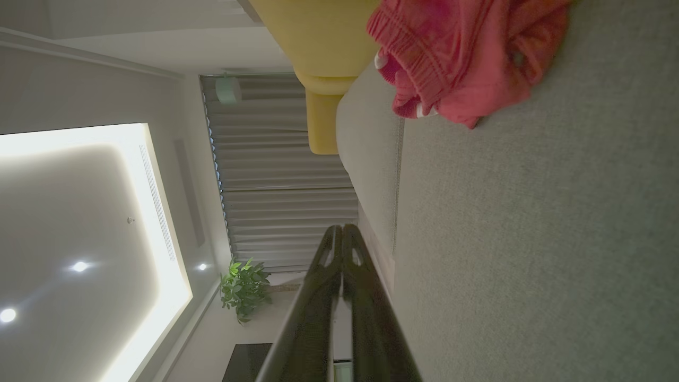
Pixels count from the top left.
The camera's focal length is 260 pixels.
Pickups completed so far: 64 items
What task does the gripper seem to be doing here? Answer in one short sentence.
It seems to be picking up or tidying a red garment left on the grey sofa.
Is the garment seen at [462, 58] nearer to the point the photo was taken from than the potted plant seen at [243, 287]? (yes/no)
Yes
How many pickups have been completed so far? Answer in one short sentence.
So far, 64 items have been picked up.
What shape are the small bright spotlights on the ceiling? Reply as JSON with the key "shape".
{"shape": "round"}
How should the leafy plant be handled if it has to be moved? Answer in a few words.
Gently, without crushing the leaves.
What margin of depth does the spot at pixel [163, 239] have over the spot at pixel [102, 212]?
0.83 m, approximately.
